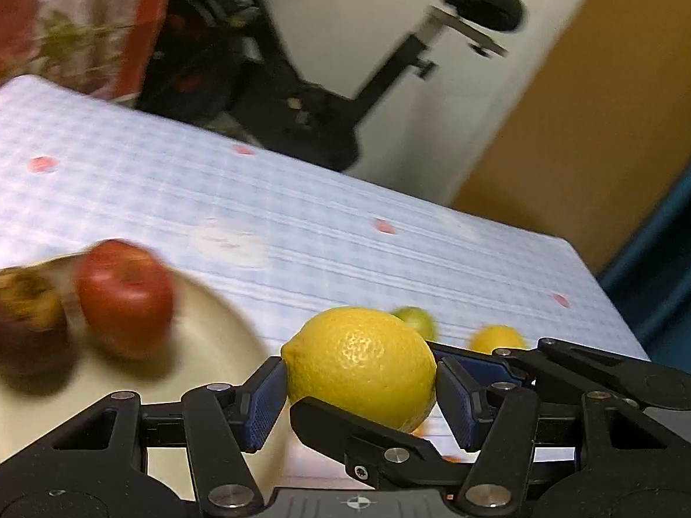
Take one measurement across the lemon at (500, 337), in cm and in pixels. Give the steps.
Actual size ≈ 4.3 cm
Opposite edges: (468, 342), (520, 334)
Apparent size = sqrt((520 - 468)^2 + (342 - 334)^2) = 53 px
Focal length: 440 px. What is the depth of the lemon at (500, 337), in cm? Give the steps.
Depth = focal length * actual size / apparent size = 440 * 4.3 / 53 = 35.7 cm
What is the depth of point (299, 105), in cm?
89.4
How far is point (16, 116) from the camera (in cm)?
32.7
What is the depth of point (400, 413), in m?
0.144
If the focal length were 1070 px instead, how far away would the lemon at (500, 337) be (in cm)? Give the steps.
Depth = focal length * actual size / apparent size = 1070 * 4.3 / 53 = 86.8 cm
